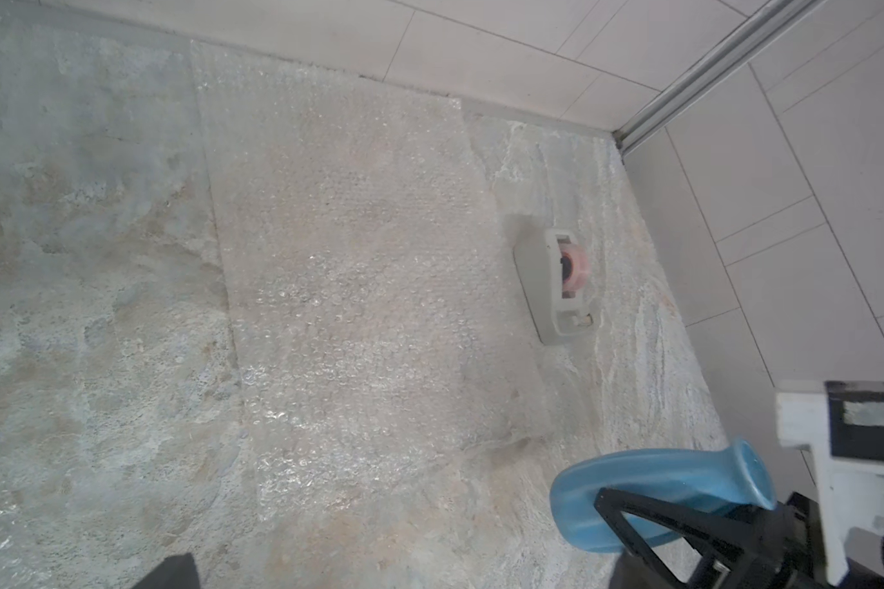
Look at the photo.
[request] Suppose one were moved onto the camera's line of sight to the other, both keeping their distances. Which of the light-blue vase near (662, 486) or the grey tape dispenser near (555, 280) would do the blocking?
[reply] the light-blue vase
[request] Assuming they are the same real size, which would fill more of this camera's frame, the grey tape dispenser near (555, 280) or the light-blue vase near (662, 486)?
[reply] the light-blue vase
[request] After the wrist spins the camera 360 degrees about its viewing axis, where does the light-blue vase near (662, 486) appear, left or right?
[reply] right
